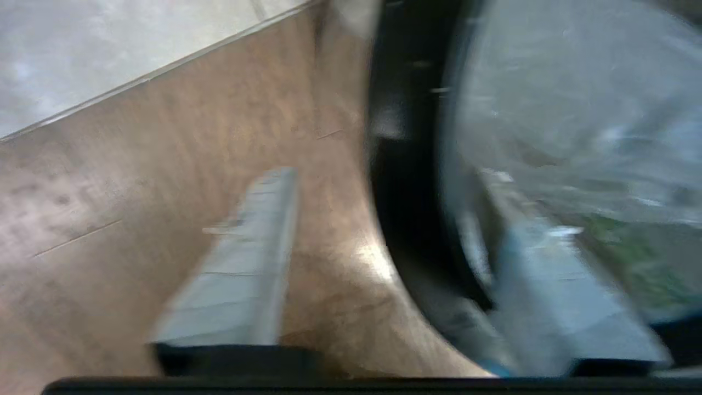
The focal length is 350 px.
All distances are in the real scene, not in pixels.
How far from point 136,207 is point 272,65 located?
245 millimetres

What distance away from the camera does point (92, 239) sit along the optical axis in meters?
0.449

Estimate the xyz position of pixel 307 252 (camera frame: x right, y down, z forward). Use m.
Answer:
(-0.062, 0.075, 0.476)

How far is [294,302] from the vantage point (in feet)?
1.661

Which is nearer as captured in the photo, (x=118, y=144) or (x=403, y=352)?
(x=118, y=144)

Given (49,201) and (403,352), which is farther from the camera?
(403,352)

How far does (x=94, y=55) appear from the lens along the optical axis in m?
0.372

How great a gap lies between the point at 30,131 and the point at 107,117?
0.088 m

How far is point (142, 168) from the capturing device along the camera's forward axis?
419 mm

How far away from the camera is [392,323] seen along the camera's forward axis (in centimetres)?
53.7

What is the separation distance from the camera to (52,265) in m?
0.458

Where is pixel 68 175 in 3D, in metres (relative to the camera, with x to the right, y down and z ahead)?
(-0.336, -0.024, 0.416)

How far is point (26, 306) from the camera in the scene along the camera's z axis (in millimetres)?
479

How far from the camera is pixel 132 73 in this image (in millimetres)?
380

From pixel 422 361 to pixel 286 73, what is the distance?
48.0 centimetres

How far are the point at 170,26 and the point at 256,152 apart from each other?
15.5 cm

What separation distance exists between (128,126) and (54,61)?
0.301 ft

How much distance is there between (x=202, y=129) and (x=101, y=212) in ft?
0.560

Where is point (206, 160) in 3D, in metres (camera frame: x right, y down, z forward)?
(-0.174, -0.042, 0.421)

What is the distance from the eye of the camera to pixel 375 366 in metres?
0.569
